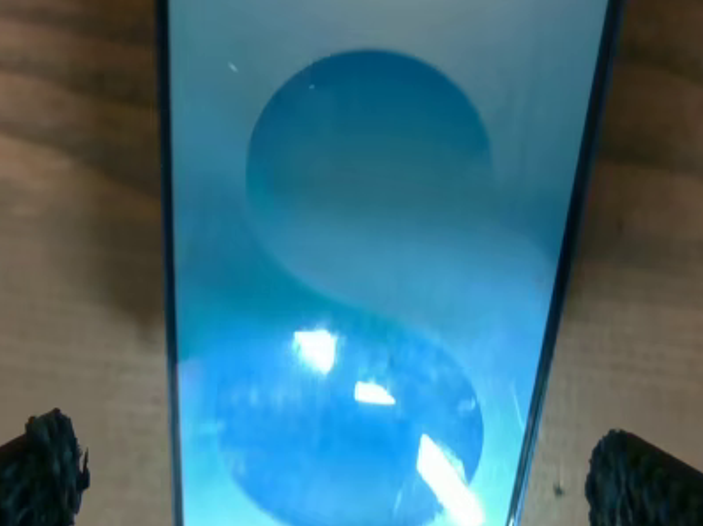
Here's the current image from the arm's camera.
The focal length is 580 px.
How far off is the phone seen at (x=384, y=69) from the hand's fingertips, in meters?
Looks like 0.066 metres.
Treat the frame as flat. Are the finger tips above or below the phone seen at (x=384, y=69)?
The finger tips appear below the phone seen at (x=384, y=69) in the frame.
